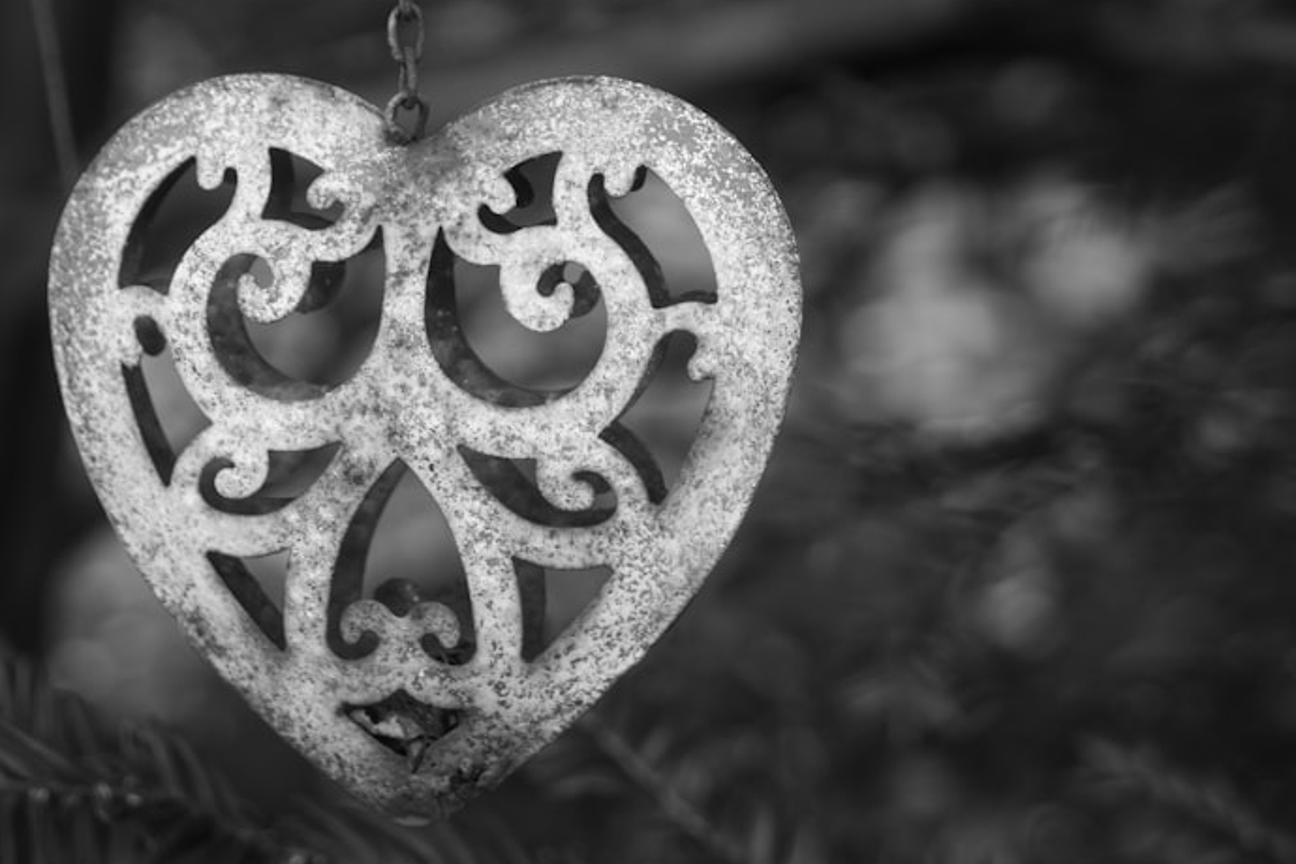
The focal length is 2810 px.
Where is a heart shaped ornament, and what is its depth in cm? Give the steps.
Location: (417, 402)
Opposite edges: (51, 290), (750, 493)
Size in pixels = √((750 - 51)² + (493 - 290)²) = 728 px
True size ≈ 9.0 cm
Depth = focal length · true size / size in pixels = 2810 · 9.0 / 728 = 34.7 cm
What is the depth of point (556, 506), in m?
0.345
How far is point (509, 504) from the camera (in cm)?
35.3
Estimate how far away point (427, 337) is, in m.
0.345
